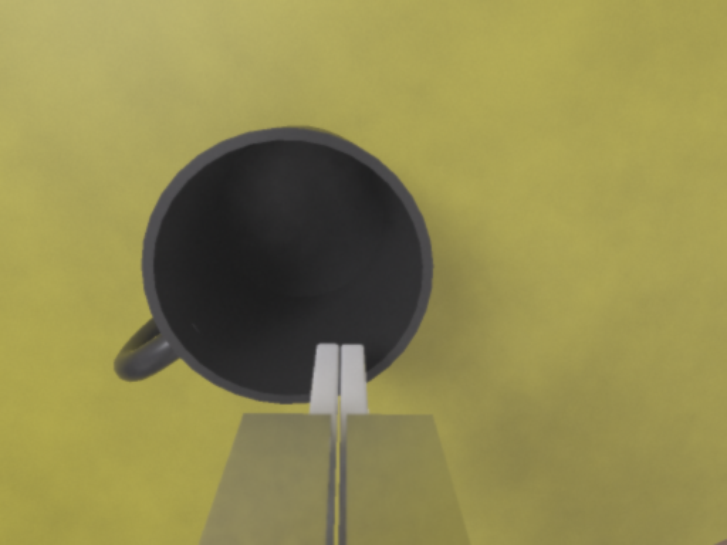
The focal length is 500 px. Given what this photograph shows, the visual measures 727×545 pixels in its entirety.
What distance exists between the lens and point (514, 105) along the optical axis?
0.214 m

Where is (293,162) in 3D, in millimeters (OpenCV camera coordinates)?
(-30, -46, 209)

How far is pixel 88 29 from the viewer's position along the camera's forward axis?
0.191m

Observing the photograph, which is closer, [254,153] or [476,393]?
[254,153]

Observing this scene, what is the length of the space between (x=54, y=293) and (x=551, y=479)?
0.882 feet

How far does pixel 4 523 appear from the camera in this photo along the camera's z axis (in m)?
0.251

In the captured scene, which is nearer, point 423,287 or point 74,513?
point 423,287

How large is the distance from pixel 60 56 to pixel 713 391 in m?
0.349

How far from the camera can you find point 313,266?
22.3 cm

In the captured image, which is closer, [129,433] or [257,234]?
[257,234]

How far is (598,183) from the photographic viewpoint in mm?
228

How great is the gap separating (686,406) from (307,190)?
0.766 feet

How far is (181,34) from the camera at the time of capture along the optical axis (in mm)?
195

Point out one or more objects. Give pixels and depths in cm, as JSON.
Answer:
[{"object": "mug", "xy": [280, 264], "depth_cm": 22.1}]

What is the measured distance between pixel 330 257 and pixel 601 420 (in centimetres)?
17.3

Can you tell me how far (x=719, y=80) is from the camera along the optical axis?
21.9 cm

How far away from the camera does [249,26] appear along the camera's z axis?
0.196 m

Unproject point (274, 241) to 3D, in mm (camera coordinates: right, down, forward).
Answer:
(-39, -13, 218)
